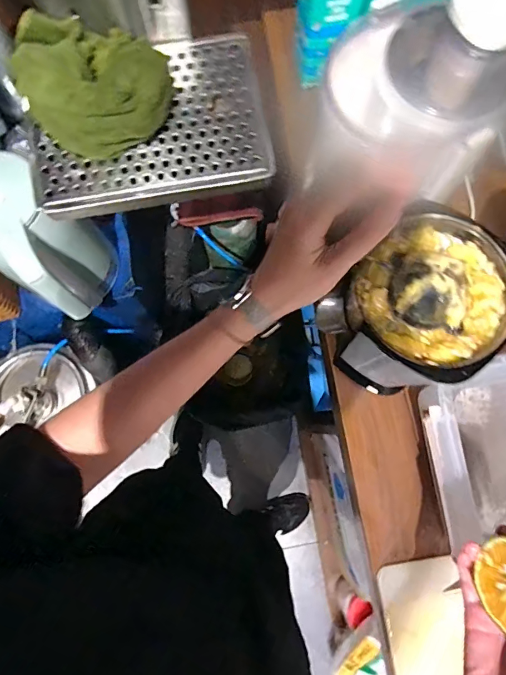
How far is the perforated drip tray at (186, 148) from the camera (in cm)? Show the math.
Endpoints: (32, 146), (263, 107)
True size ≈ 23.7 cm
Apparent size = √((263 - 32)² + (146 - 107)²) = 234 px
Focal length ≈ 430 px
Depth = focal length × true size / apparent size = 430 × 23.7 / 234 = 43.6 cm
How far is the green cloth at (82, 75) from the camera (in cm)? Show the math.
Endpoints: (14, 84), (173, 84)
True size ≈ 14.9 cm
Apparent size = 173 - 14 = 159 px
Depth = focal length × true size / apparent size = 430 × 14.9 / 159 = 40.3 cm
